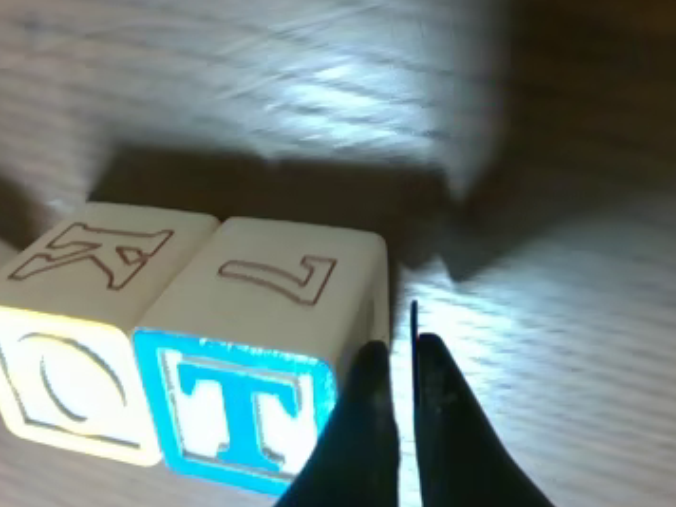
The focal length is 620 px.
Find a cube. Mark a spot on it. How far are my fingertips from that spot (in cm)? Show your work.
Where the fingertips would meet: pixel (382, 390), depth ≈ 9.5 cm
Cube: pixel (261, 321), depth ≈ 8.6 cm
Forward = object depth - fingertip depth = 8.6 - 9.5 = -0.9 cm
Right of the fingertips ≈ -1.7 cm
Down from the fingertips ≈ -1.3 cm
Distance = √(forward² + right² + down²) = √((-0.9)² + (-1.7)² + (-1.3)²) = 2.3 cm
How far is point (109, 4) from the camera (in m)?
0.10
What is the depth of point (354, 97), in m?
0.09
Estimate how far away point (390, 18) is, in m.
0.09
